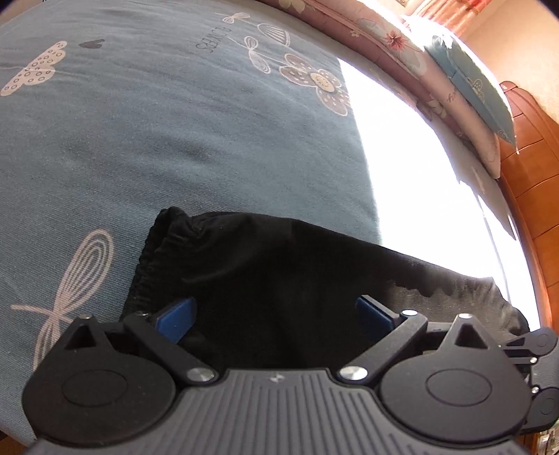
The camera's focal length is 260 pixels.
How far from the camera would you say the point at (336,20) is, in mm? 643 mm
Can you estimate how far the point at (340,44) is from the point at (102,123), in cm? 81.0 cm
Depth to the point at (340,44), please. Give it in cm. 68.0 cm
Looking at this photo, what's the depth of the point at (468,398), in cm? 4.0 cm
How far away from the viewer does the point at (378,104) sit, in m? 0.523 m
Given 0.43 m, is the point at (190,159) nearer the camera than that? Yep
